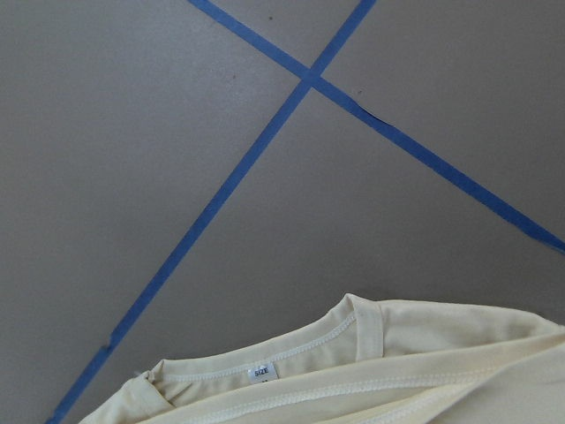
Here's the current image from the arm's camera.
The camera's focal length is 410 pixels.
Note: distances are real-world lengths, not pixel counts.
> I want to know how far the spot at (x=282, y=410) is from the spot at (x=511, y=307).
roughly 16.8 cm
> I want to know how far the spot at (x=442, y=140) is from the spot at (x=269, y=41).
roughly 15.4 cm
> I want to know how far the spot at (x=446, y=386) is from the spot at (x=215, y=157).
roughly 22.5 cm
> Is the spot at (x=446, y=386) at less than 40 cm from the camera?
yes
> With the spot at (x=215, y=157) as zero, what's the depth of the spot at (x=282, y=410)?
roughly -4.3 cm
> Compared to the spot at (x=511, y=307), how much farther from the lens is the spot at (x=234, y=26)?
roughly 6.0 cm
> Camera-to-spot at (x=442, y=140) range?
roughly 28.9 cm
